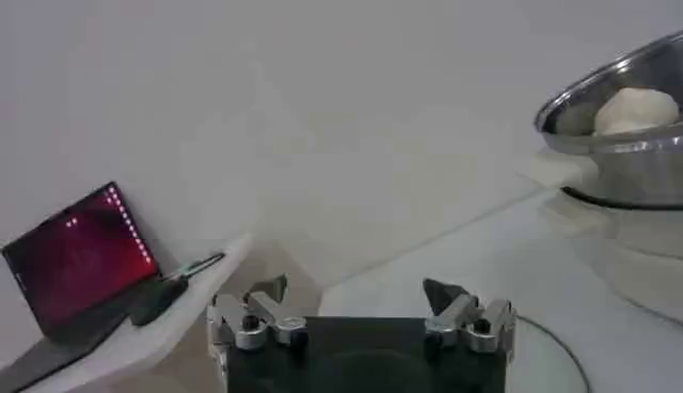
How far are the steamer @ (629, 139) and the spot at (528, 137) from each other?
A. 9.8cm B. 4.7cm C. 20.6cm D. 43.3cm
D
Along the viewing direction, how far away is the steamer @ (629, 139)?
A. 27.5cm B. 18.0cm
A
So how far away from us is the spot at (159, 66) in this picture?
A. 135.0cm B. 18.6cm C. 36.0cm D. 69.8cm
D
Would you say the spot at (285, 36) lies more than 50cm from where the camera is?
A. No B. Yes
B
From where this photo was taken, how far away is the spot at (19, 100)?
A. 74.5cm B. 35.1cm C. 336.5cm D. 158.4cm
A
